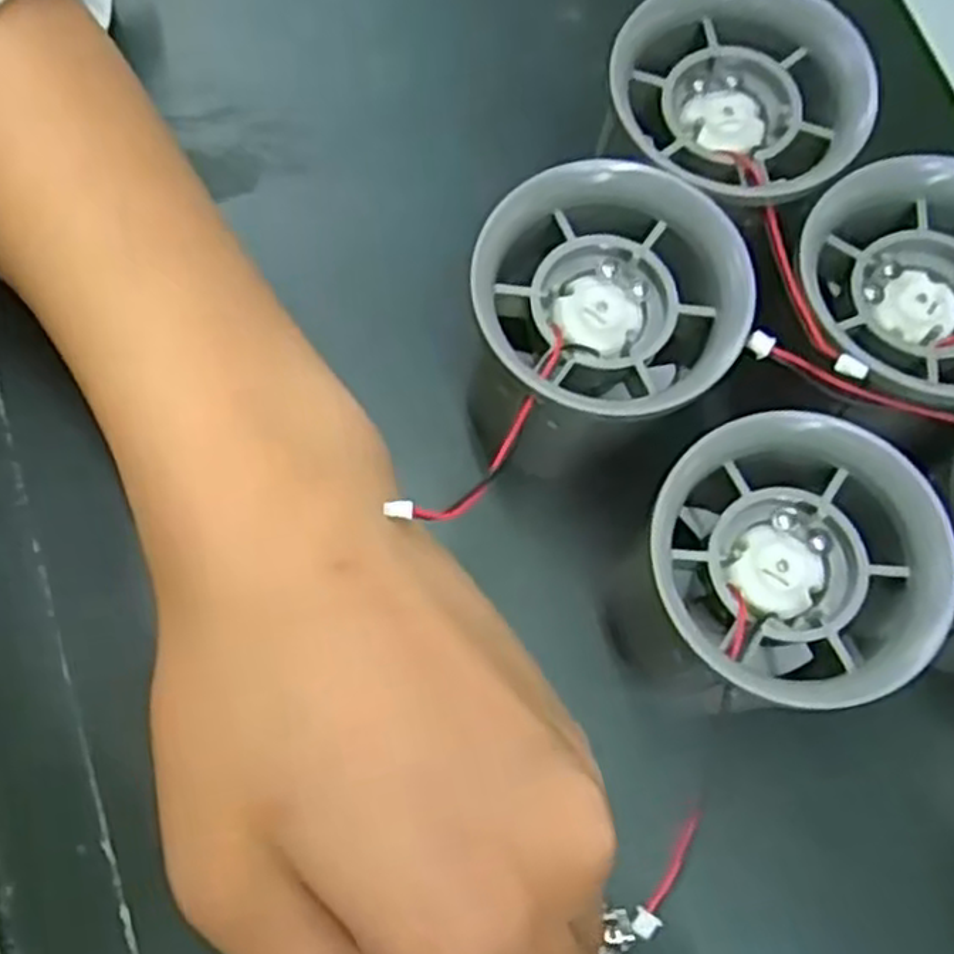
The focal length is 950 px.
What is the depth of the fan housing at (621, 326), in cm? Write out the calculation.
Endpoints: (577, 160), (577, 471)
Physical span ≈ 6.9 cm
Span in pixels = 471 - 160 = 311 px
Distance = focal length × physical span / span in pixels = 950 × 6.9 / 311 = 21.1 cm
